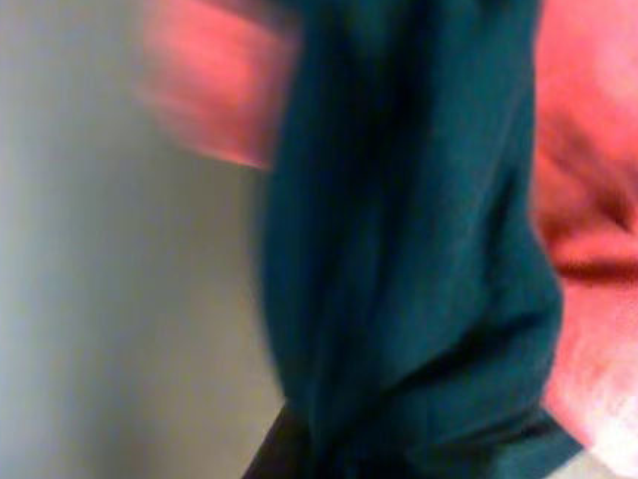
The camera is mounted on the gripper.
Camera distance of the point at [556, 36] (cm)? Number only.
18.7
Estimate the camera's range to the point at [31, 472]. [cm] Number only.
45.6
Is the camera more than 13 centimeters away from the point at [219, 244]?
yes
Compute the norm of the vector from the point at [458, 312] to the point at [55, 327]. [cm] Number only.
34.2
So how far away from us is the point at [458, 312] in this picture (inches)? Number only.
7.3
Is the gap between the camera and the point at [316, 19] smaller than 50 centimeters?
yes
